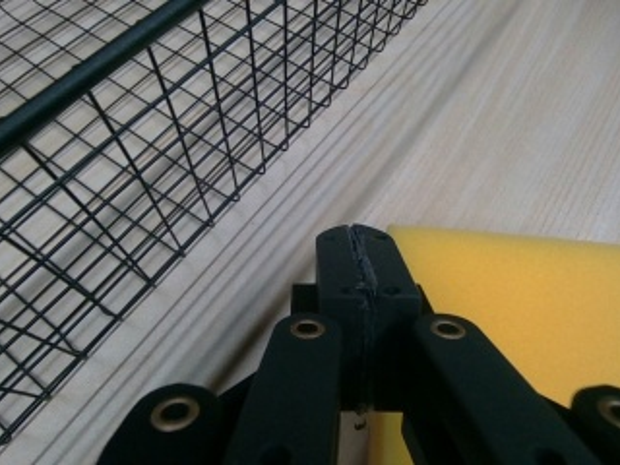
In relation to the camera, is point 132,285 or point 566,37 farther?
point 566,37

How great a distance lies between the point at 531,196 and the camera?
153mm

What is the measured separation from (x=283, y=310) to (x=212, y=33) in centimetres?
12.6

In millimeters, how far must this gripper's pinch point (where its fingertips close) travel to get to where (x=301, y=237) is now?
33

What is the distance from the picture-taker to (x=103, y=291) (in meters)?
0.132

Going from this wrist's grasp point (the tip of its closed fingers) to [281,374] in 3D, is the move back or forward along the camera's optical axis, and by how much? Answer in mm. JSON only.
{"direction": "back", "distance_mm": 54}

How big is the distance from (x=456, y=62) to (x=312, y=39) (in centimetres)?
6.7

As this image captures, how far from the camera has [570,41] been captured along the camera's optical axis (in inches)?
7.42

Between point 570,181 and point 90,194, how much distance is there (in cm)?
17.5

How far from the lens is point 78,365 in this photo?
0.123 meters

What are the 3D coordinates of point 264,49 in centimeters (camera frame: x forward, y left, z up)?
(17.9, 1.9, 7.8)

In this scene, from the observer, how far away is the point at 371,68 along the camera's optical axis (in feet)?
0.580

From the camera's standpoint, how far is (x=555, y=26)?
0.632 ft

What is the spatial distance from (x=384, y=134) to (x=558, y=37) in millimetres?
103

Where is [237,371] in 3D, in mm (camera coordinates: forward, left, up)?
(124, 21, -41)

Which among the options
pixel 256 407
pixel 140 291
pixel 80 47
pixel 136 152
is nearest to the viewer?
pixel 256 407

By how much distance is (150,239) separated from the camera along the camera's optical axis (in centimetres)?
14.0

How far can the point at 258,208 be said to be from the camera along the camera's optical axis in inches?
5.77

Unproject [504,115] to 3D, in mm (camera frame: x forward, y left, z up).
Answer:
(169, -79, 48)

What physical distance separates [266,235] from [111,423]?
71 millimetres

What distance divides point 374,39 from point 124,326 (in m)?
0.153

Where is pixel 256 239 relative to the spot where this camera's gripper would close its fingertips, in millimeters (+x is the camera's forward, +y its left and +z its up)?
(28, 29, 5)

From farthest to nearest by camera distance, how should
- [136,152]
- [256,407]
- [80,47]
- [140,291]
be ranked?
[80,47], [136,152], [140,291], [256,407]

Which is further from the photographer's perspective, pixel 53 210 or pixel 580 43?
pixel 580 43

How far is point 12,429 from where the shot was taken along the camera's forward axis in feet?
0.372

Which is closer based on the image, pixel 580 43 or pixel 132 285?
pixel 132 285

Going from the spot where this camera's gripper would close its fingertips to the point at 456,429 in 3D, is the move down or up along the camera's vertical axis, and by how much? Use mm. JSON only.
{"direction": "down", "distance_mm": 19}
